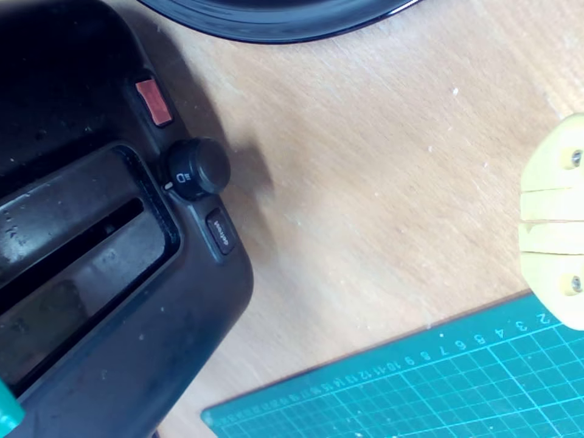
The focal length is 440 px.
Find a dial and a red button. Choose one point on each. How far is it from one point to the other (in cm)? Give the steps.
Dial: at (198, 169), depth ≈ 25.1 cm
Red button: at (154, 102), depth ≈ 26.1 cm
Gap in the image plane ≈ 4.8 cm
Depth gap = 26.1 - 25.1 = 1.0 cm
Straight-line distance = √(gap in the image plane² + depth gap²) = √(4.8² + 1.0²) = 4.9 cm
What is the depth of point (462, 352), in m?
0.33
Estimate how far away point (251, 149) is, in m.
0.33
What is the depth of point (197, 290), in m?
0.27
